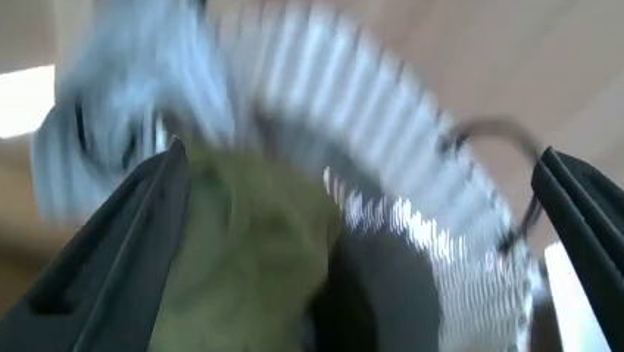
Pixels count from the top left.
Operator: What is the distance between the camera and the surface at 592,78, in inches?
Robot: 28.2in.
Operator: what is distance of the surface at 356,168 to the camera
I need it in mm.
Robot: 700mm.
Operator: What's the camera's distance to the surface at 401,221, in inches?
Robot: 25.5in.
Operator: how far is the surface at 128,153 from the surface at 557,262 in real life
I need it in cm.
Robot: 96.7cm.
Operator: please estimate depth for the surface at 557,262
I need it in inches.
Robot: 40.9in.
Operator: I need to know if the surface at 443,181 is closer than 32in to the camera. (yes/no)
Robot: Yes.
